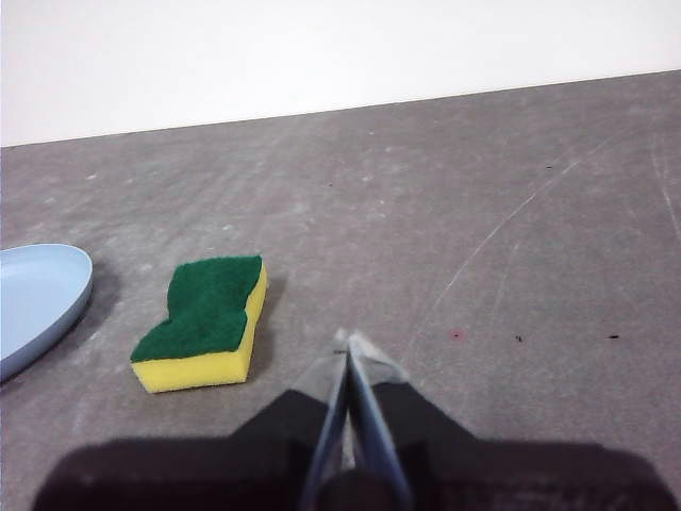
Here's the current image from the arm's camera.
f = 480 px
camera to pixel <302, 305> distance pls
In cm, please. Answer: About 35.8 centimeters
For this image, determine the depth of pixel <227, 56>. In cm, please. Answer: About 76.1 centimeters
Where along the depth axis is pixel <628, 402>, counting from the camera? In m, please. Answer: About 0.249 meters
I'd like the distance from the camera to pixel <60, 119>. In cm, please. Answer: About 86.3 centimeters
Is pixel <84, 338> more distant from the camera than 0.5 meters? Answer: Nope
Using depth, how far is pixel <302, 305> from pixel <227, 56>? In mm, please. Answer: About 556 millimeters
